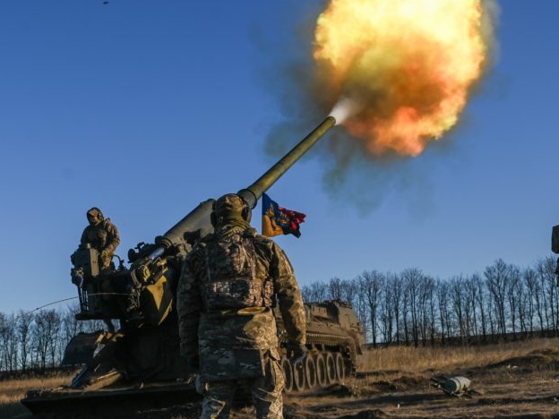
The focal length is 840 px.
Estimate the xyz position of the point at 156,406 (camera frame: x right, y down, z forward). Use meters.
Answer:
(-1.78, 2.86, 12.14)

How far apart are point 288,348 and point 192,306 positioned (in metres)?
0.75

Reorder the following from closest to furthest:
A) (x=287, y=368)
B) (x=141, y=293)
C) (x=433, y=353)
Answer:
(x=141, y=293), (x=287, y=368), (x=433, y=353)

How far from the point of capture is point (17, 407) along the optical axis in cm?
1675

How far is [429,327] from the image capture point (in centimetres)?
7357

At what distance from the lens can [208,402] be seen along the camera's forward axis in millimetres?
5579

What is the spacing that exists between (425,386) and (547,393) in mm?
3613

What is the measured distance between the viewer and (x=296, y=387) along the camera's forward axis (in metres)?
16.5

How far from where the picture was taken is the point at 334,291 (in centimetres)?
7512

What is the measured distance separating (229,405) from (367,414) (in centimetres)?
457

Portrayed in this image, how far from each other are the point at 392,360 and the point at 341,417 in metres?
18.9

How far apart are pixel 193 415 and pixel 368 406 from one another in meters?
3.33

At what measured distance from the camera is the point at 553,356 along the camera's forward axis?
65.9 feet

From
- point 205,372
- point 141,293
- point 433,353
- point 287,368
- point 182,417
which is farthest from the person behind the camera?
point 433,353

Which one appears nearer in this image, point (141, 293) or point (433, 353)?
point (141, 293)

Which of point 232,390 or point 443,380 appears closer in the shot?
point 232,390

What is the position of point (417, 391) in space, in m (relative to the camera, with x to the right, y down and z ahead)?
(2.37, 3.14, 14.81)

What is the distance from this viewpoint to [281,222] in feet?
56.8

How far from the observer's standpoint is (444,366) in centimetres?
2324

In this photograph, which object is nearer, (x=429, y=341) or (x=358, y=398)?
(x=358, y=398)

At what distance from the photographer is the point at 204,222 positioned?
48.8ft

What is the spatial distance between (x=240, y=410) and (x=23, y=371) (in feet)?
148

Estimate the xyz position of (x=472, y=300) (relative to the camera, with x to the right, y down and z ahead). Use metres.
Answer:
(16.83, 7.96, 75.47)
